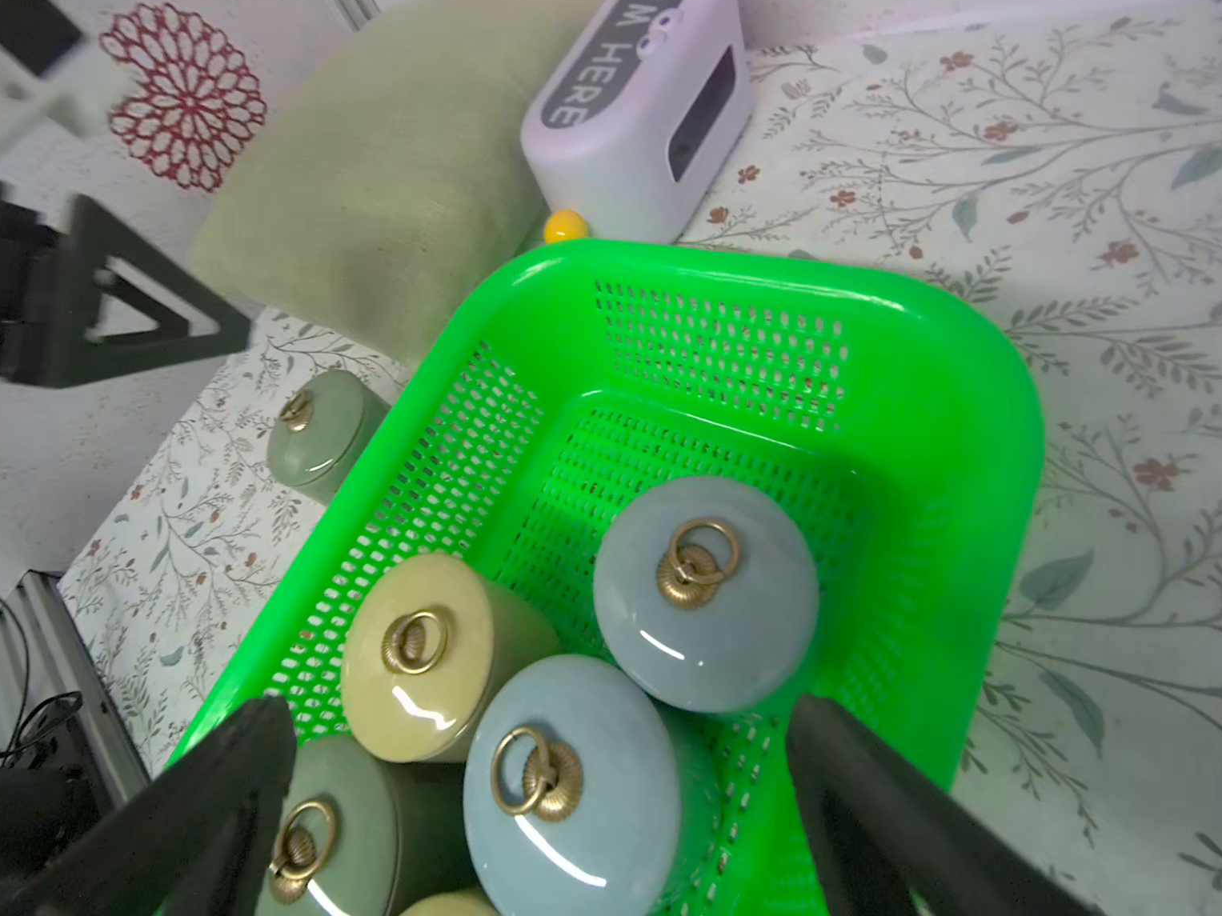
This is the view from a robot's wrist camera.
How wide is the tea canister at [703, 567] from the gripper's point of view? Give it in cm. 7.8 centimeters
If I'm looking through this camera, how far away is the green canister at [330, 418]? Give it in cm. 34.6 centimeters
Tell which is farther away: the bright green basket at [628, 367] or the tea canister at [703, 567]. the bright green basket
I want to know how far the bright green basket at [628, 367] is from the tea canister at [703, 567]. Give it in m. 0.171 meters
